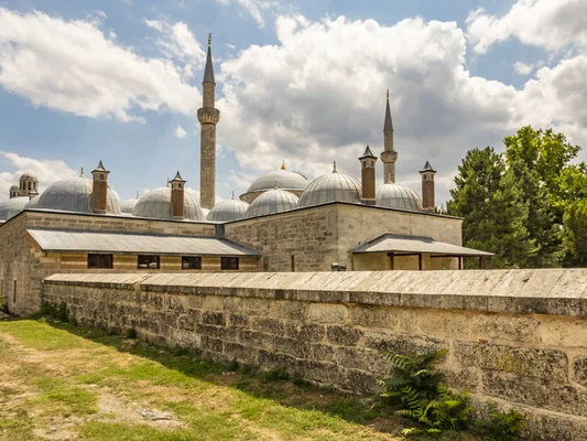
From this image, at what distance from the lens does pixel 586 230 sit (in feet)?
87.1

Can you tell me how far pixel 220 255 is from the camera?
807 inches

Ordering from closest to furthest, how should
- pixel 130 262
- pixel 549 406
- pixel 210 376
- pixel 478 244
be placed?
pixel 549 406 → pixel 210 376 → pixel 130 262 → pixel 478 244

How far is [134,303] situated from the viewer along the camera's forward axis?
7.78m

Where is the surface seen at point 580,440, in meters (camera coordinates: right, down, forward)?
(1.78, 1.36, 2.85)

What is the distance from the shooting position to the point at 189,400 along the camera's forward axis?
14.6 feet

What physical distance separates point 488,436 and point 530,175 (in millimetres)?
31220

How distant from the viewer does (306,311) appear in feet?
15.2

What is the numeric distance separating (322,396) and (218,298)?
2.01m

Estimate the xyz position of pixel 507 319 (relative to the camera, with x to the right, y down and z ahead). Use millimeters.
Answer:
(1498, 692, 3217)

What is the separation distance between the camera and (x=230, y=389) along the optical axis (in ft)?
15.3

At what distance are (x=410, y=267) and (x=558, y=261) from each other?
14.7 meters

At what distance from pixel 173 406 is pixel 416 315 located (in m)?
2.42

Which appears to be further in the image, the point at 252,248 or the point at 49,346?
the point at 252,248

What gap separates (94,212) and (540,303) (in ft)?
74.7

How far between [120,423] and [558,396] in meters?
3.36

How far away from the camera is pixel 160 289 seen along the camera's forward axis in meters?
6.85

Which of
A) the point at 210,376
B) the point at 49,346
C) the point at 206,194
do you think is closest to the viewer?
the point at 210,376

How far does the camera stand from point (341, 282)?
447 centimetres

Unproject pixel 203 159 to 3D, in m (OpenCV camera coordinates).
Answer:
(-6.38, -4.31, 31.95)

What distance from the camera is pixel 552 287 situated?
3.05 m

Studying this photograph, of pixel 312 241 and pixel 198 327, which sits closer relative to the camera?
pixel 198 327

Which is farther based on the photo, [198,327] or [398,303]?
[198,327]
